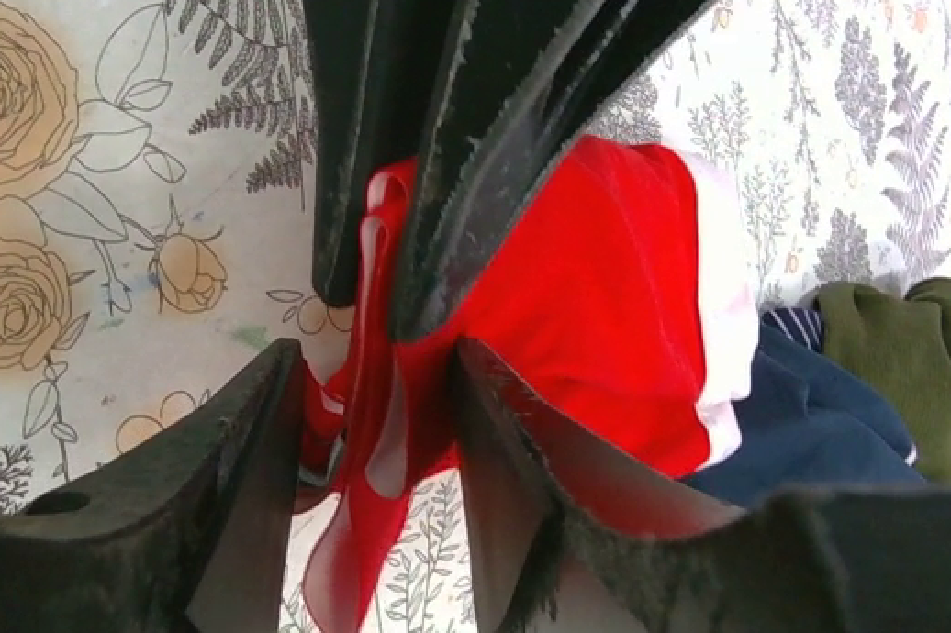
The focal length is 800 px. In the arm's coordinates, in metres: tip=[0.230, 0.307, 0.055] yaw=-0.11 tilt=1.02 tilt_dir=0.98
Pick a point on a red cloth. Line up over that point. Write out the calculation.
Red cloth: pixel (581, 305)
Spot straight below the gripper: (375, 357)
Error right in the picture ≈ 0.052 m
Error up in the picture ≈ 0.008 m
Picture right, in the arm's axes = (cos(yaw), sin(yaw)) = (cos(-0.11), sin(-0.11)) = (0.994, -0.110)
Picture up, in the arm's axes = (-sin(yaw), cos(yaw)) = (0.110, 0.994)
Move = error right × picture right + error up × picture up = 0.052 × (0.994, -0.110) + 0.008 × (0.110, 0.994) = (0.053, 0.002) m
Target = tip + move = (0.230, 0.307) + (0.053, 0.002) = (0.283, 0.309) m
Length of the move = √(0.053² + 0.002²) = 0.053 m
Lined up before moving (within 0.02 m)? 0.053 ≥ 0.02, so no
